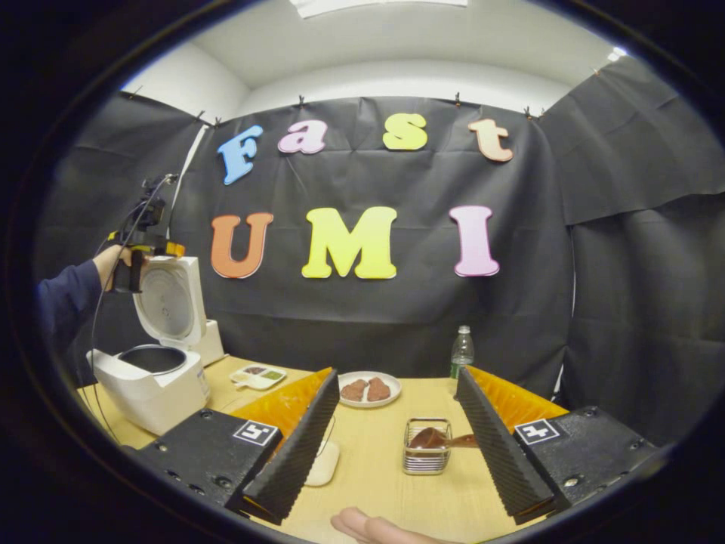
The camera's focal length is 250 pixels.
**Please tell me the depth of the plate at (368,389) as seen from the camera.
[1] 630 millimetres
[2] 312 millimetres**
1

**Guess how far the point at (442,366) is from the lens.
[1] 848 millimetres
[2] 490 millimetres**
1

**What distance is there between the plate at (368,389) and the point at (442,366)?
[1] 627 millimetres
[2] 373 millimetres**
2

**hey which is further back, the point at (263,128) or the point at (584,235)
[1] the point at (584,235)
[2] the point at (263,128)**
2

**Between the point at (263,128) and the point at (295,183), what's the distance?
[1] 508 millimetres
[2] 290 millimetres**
1

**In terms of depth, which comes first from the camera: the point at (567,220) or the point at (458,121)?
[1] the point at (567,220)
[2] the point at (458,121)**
1

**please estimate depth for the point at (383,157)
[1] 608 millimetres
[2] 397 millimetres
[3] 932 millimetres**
3

